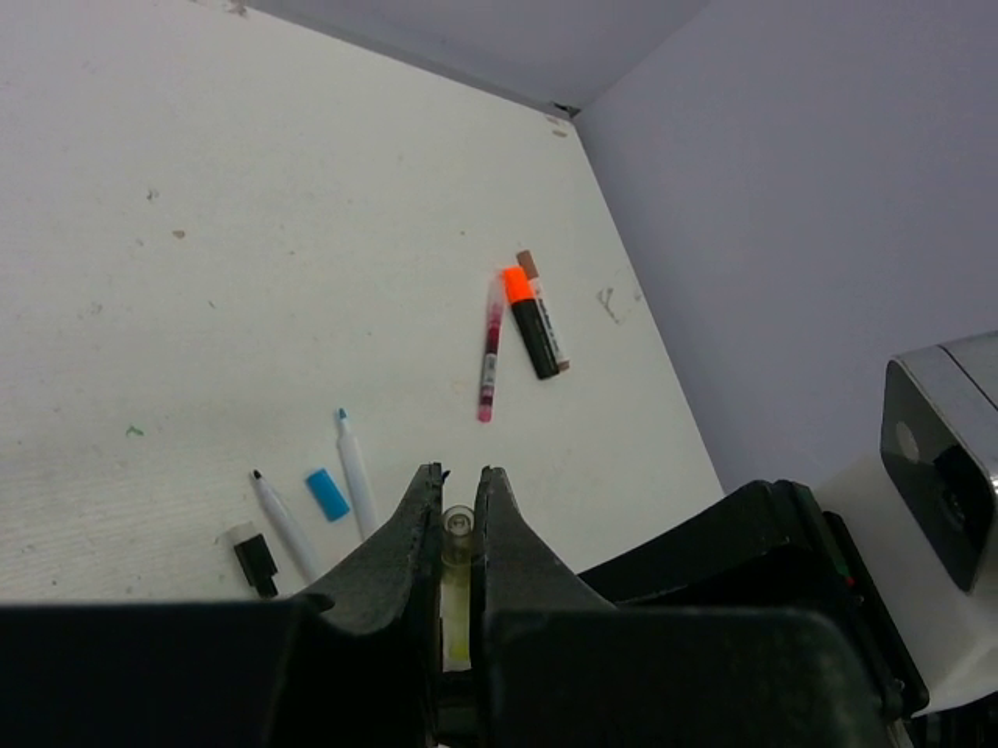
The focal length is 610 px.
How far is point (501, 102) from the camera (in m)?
0.683
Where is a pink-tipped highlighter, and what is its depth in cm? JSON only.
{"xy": [496, 299], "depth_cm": 54.3}
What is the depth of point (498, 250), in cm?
57.3
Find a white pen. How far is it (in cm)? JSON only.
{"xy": [289, 530], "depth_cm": 33.6}
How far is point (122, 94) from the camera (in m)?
0.367
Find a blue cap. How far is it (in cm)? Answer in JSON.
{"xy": [331, 499], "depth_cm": 35.7}
